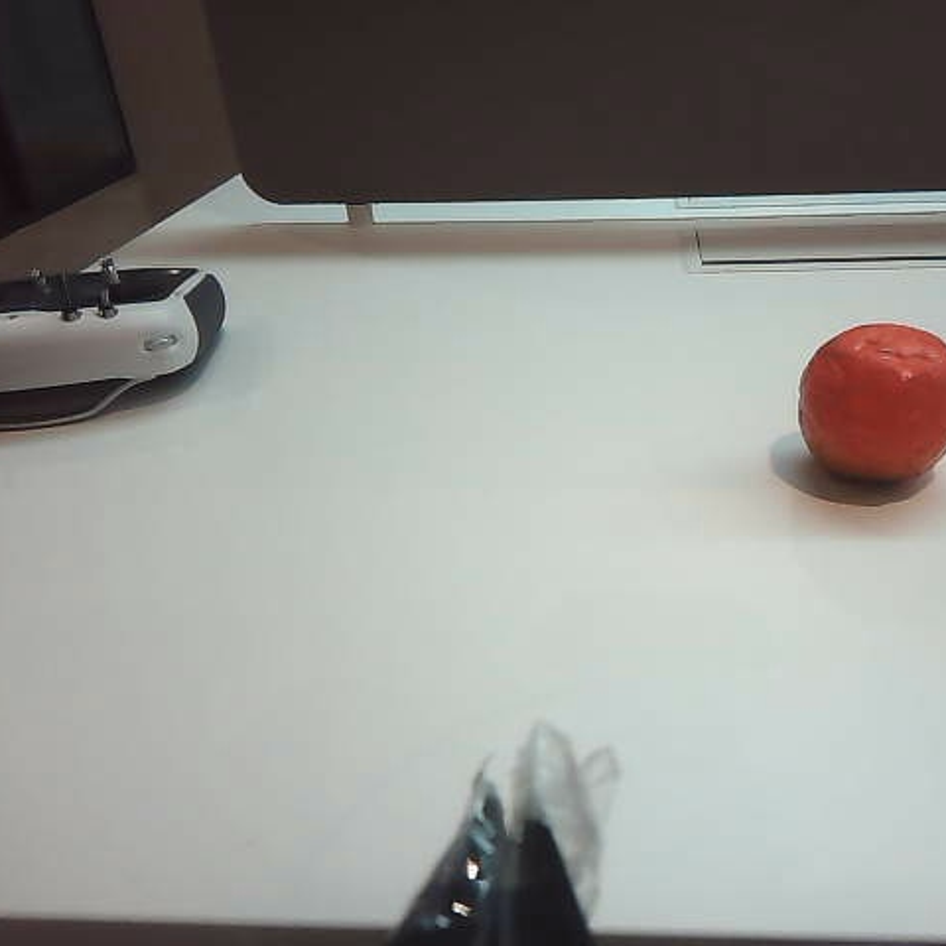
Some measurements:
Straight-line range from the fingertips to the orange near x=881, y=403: 33.0 cm.
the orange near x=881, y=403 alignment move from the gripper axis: 13.1 cm to the right, 8.1 cm down.
